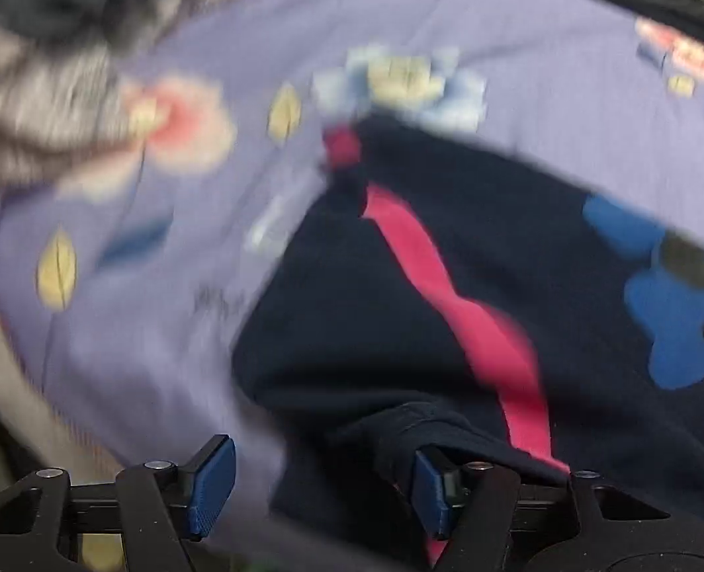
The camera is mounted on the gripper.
I need to know: is the purple flowered bedsheet at 527,49 nearer the camera than the small navy garment at 460,287 is? Answer: No
I need to know: is the spot at pixel 77,353 nearer the camera than the spot at pixel 679,43 is? Answer: Yes
I need to know: is the spot at pixel 233,109 nearer the camera than the spot at pixel 219,289 is? Answer: No
I need to know: is the spot at pixel 204,100 nearer the camera than the spot at pixel 2,90 is? Answer: No
Camera-to-spot at pixel 122,127 range, in centimetres? Digits only. Answer: 36.4
